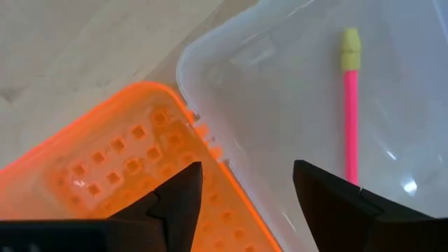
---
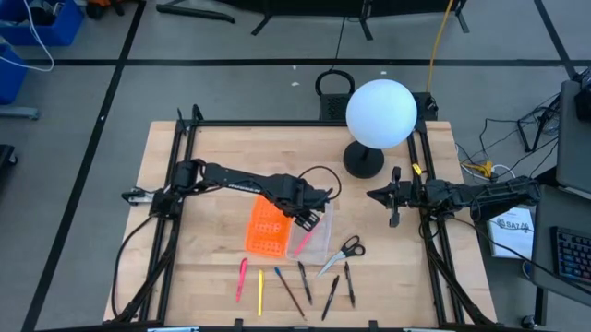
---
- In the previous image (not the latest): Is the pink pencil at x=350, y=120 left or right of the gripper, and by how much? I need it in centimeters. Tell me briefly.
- Roughly 7.3 cm right for the pink pencil at x=350, y=120.
